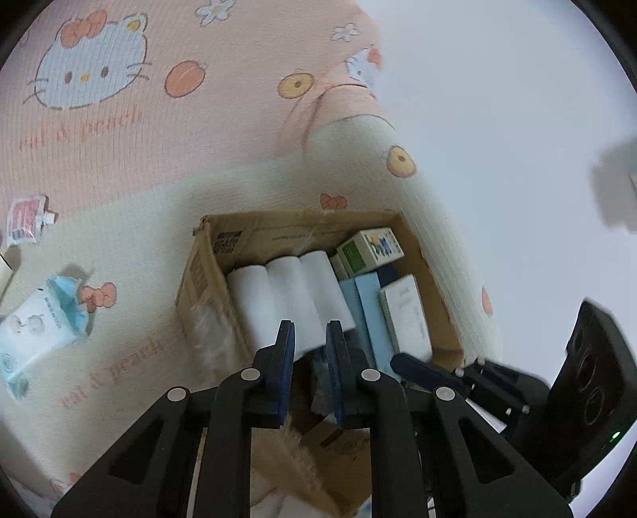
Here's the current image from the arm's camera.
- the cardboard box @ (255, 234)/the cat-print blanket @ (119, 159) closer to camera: the cardboard box
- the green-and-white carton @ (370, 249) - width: 0.047 meters
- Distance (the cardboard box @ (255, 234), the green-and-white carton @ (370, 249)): 0.145 meters
